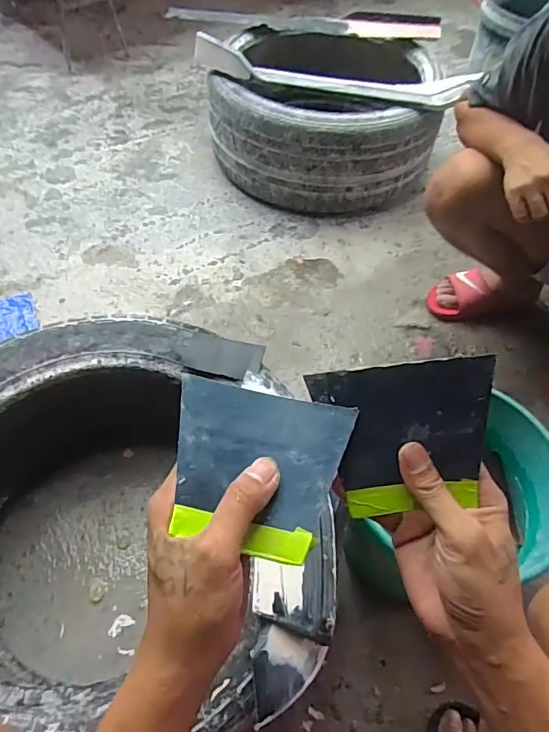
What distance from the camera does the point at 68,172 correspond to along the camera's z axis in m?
1.350

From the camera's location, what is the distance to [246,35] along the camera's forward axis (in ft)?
4.504

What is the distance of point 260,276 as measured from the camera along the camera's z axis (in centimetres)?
114.3

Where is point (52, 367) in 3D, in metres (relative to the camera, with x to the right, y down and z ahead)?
(-0.331, 0.003, 0.713)

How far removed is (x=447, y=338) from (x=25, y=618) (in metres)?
0.924

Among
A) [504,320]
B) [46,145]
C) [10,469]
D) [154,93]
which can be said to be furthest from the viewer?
[154,93]

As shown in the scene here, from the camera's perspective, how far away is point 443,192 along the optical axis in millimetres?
787

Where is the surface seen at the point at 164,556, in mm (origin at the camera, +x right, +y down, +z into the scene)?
(-61, 106, 267)

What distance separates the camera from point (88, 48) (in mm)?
1847

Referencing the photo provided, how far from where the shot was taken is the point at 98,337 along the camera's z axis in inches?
29.05

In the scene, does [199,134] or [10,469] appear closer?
[10,469]

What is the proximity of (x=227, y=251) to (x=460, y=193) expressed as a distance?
58.4 centimetres

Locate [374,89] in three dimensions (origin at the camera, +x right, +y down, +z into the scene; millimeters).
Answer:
(245, -675, 1169)

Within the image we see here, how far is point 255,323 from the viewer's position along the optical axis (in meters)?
1.053

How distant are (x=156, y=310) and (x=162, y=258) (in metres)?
0.169

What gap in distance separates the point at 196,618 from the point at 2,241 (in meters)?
1.185

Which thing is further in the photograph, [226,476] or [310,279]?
[310,279]

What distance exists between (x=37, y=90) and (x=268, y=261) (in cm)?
112.5

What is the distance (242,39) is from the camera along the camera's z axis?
54.06 inches

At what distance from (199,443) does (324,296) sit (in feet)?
2.784

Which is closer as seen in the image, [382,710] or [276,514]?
[276,514]

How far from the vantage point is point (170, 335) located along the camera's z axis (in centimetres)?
73.7

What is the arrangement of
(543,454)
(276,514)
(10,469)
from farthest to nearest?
(10,469) → (543,454) → (276,514)
